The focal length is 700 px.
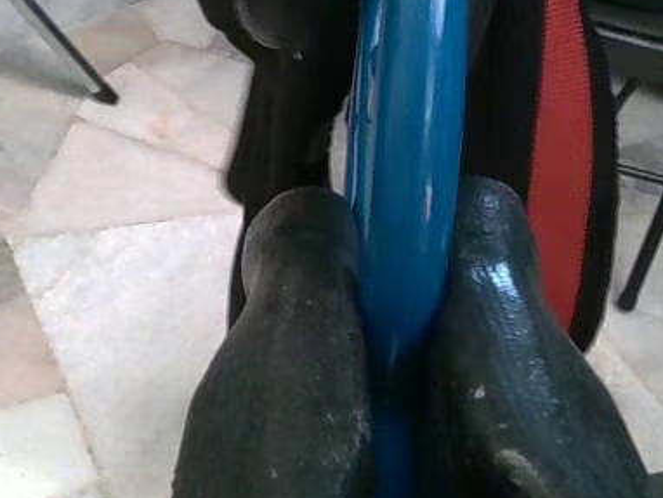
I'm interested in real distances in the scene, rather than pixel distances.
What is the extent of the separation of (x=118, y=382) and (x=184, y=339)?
0.305 feet

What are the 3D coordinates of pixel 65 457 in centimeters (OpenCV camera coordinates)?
(-28.9, 22.5, 76.7)

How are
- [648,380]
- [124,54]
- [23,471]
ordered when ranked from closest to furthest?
[23,471] → [648,380] → [124,54]

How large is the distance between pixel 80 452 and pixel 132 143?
47.0cm

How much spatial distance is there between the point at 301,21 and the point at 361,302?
41mm

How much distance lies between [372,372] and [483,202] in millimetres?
27

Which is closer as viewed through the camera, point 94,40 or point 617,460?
point 617,460

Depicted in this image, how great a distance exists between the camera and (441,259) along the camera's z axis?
72 mm

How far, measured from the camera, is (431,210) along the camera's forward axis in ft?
0.23

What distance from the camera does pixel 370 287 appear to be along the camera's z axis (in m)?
0.07

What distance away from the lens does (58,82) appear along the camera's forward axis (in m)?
1.10

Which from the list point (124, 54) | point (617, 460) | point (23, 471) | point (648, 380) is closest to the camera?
point (617, 460)

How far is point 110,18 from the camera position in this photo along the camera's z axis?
1.21m

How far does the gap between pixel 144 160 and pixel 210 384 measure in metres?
1.01

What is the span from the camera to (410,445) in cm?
7.2

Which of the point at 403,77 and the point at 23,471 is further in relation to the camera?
the point at 23,471

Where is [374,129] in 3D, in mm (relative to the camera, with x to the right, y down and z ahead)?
(5, -13, 73)

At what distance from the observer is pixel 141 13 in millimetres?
1228

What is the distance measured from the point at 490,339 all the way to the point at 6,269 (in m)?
0.93

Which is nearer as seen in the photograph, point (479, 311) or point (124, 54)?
point (479, 311)

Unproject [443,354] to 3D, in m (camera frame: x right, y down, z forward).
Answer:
(0.011, 0.010, 0.067)

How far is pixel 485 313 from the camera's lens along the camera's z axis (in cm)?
6.7

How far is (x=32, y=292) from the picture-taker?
2.876ft
